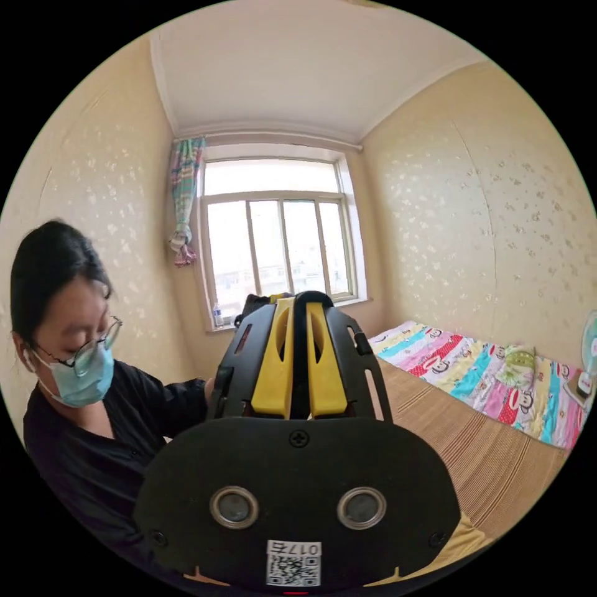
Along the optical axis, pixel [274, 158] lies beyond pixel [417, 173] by 0.6 meters.
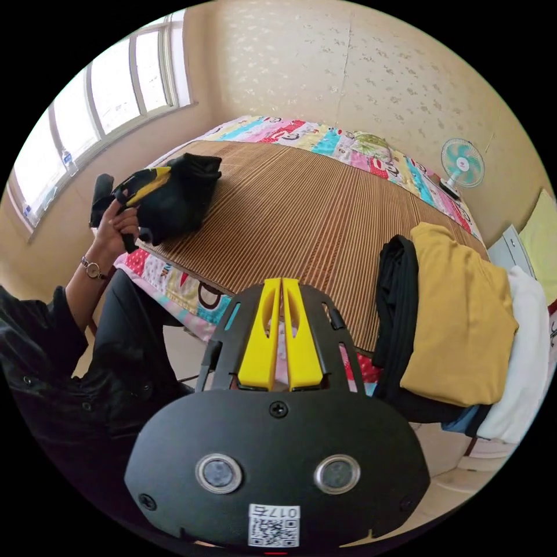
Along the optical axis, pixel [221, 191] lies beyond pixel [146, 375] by 0.3 meters.
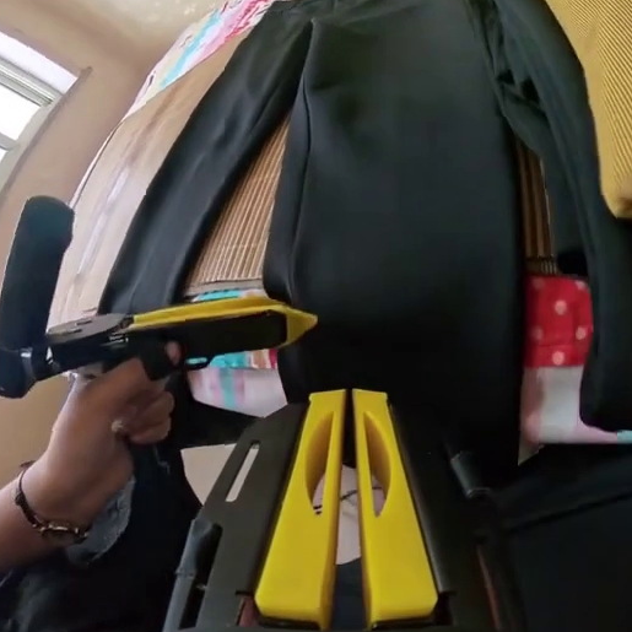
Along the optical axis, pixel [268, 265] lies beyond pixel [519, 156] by 0.1 meters.
